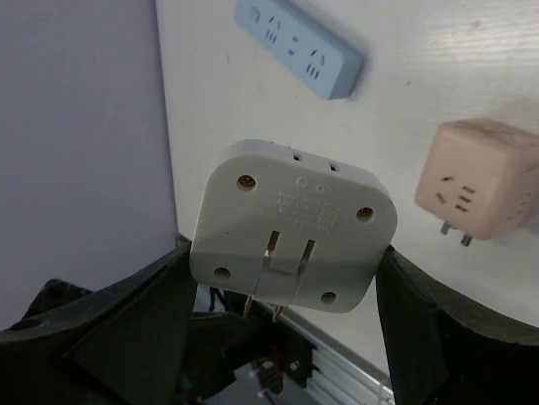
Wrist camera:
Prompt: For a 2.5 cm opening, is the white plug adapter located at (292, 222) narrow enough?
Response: no

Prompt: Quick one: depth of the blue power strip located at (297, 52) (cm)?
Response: 35.7 cm

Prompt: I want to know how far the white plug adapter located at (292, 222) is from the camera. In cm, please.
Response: 12.7 cm

